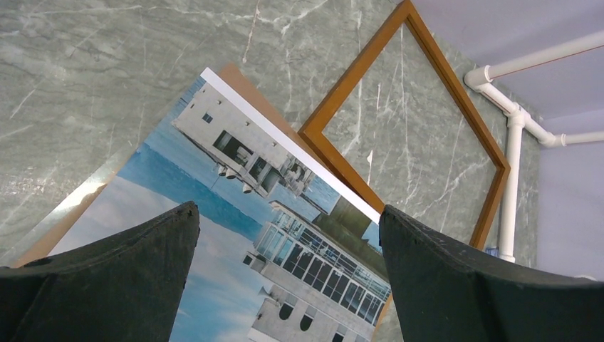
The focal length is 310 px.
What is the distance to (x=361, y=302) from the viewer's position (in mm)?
439

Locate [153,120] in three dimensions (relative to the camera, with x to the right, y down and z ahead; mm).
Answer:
(-152, -54, 314)

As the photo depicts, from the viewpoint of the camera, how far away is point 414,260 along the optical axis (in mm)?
103

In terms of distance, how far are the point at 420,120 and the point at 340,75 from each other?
0.187m

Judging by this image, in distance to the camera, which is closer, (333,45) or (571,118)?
(333,45)

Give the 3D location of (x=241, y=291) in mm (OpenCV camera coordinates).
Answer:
(-68, 133, 347)

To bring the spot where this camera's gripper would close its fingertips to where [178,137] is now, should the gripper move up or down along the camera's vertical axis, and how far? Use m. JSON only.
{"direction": "up", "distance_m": 0.055}

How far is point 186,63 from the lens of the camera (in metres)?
0.337

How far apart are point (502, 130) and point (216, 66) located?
667 millimetres

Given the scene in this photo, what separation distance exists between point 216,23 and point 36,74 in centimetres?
18.4

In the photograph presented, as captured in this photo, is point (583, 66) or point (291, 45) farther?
point (583, 66)

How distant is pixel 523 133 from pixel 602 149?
18.1 cm

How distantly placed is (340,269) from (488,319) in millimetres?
375

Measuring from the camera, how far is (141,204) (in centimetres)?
30.1

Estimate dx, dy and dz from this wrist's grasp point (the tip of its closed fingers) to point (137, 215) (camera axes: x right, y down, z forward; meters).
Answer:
(-0.153, 0.024, 0.149)

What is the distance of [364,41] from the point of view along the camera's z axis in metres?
0.486

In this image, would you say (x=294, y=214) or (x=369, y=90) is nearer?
(x=294, y=214)

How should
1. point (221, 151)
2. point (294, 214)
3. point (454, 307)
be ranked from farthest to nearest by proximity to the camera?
point (294, 214)
point (221, 151)
point (454, 307)

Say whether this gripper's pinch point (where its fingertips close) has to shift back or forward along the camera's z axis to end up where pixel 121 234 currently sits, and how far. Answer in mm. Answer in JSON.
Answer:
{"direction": "back", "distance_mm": 48}

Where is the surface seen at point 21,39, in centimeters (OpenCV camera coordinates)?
(-24.2, -11.5, 26.4)

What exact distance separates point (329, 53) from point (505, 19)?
0.347 metres

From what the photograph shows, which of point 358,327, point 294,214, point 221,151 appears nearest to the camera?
point 221,151

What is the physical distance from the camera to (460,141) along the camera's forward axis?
0.611 m

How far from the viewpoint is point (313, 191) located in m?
0.407

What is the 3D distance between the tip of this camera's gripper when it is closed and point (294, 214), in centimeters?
24.3

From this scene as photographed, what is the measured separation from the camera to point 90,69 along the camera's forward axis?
0.288 metres

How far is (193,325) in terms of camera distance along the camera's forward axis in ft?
1.045
